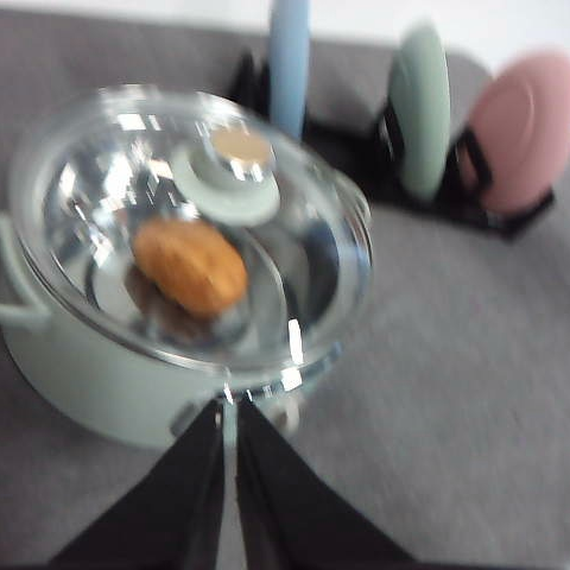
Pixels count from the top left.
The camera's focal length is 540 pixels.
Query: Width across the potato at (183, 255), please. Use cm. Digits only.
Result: 6.2
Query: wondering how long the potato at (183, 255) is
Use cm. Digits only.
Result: 8.9
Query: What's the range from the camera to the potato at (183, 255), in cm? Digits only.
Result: 38.2
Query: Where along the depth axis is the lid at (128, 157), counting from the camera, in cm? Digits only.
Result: 41.3
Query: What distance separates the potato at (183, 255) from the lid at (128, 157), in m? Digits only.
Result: 0.094
